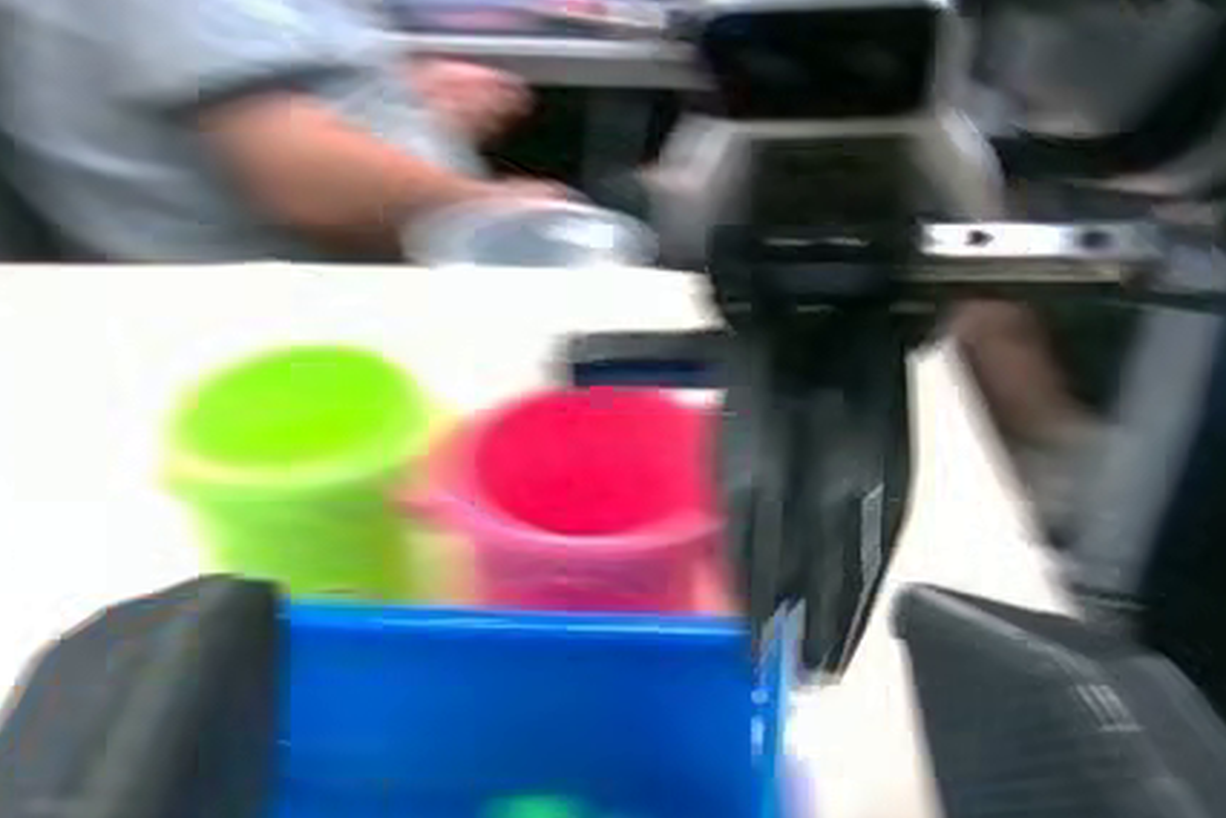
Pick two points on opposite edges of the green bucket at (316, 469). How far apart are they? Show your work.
Actual size ≈ 8.5 cm
Edge pixels: (168, 458), (404, 477)
Size in the image = √((404 − 168)² + (477 − 458)²) = 237 px
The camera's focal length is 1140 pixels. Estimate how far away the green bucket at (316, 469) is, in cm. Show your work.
Distance = focal length × actual size / size in the image = 1140 × 8.5 / 237 = 40.9 cm
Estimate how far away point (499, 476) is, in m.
0.416
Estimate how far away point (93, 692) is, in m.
0.070
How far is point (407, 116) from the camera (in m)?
1.028
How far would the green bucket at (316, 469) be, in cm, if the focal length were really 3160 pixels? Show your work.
Distance = focal length × actual size / size in the image = 3160 × 8.5 / 237 = 113.3 cm
